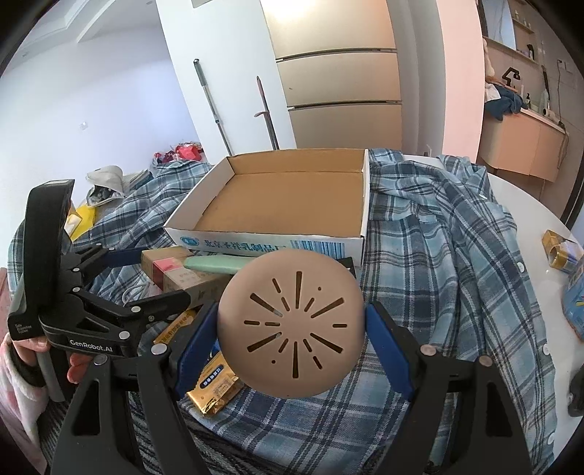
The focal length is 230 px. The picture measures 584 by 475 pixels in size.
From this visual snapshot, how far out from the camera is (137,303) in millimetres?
125

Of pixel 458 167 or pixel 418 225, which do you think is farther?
pixel 458 167

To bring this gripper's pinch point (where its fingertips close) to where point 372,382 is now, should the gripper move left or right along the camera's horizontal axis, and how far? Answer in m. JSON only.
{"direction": "right", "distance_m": 0.058}

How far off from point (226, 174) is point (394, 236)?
28.9cm

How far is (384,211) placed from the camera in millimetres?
259

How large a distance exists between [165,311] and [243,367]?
0.080 meters

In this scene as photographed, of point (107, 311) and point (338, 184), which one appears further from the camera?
point (338, 184)

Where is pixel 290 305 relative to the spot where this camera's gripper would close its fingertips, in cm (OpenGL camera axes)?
(-0.1, 0.6, 2.1)

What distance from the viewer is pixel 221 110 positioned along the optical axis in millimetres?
1424

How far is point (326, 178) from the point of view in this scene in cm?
32.4

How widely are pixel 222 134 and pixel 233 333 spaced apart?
1.801 metres

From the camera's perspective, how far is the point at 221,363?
145 mm

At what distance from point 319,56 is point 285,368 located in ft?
3.396

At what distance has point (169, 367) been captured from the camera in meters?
0.065

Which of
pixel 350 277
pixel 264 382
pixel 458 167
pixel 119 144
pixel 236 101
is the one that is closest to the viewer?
pixel 264 382

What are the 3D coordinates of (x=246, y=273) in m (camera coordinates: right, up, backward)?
(-0.023, -0.015, -0.112)

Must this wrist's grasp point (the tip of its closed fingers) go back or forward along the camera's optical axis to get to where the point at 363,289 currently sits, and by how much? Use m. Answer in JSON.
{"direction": "forward", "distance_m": 0.062}

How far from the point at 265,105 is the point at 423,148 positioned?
1035mm

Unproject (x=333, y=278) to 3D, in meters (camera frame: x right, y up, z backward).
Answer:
(0.022, -0.018, -0.113)

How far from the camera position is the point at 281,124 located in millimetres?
1436

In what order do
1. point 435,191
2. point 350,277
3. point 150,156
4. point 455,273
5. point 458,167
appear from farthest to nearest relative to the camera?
point 150,156, point 458,167, point 435,191, point 455,273, point 350,277

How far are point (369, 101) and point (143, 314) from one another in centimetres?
104.7

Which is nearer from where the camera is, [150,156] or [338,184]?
[338,184]

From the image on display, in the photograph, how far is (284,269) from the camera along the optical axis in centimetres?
11.3

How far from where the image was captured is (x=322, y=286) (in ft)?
0.367

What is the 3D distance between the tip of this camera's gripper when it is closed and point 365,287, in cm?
9.2

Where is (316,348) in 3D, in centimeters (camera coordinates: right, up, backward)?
(1.3, -5.1, -10.1)
